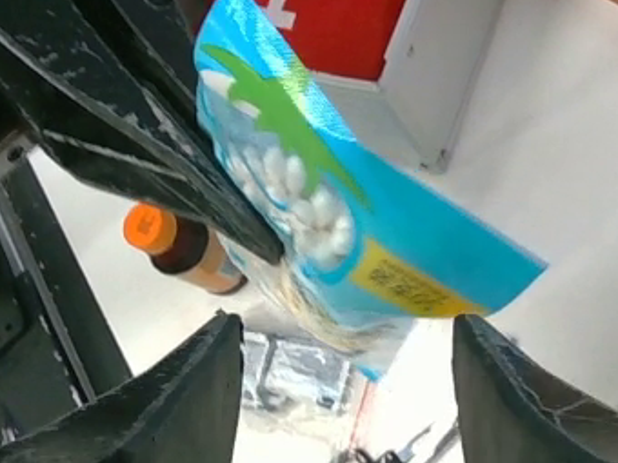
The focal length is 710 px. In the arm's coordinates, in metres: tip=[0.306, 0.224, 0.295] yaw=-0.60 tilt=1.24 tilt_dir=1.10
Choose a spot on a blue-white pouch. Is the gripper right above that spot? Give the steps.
Blue-white pouch: pixel (382, 255)
Going straight down, the gripper lands at: (529, 428)
Error right in the image ≈ 0.007 m, after correcting for the viewing angle (in raw pixels, the point is left of the landing spot)
Error up in the image ≈ 0.017 m
Image right, in the arm's axes = (cos(yaw), sin(yaw)) = (cos(-0.60), sin(-0.60)) = (0.825, -0.565)
Image up, in the arm's axes = (-sin(yaw), cos(yaw)) = (0.565, 0.825)
Move = error right × image right + error up × image up = 0.007 × (0.825, -0.565) + 0.017 × (0.565, 0.825) = (0.015, 0.010) m
Target = tip + move = (0.306, 0.224) + (0.015, 0.010) = (0.321, 0.234) m
Length of the move = √(0.015² + 0.010²) = 0.018 m
Lined up (within 0.02 m)? 0.018 < 0.02, so yes
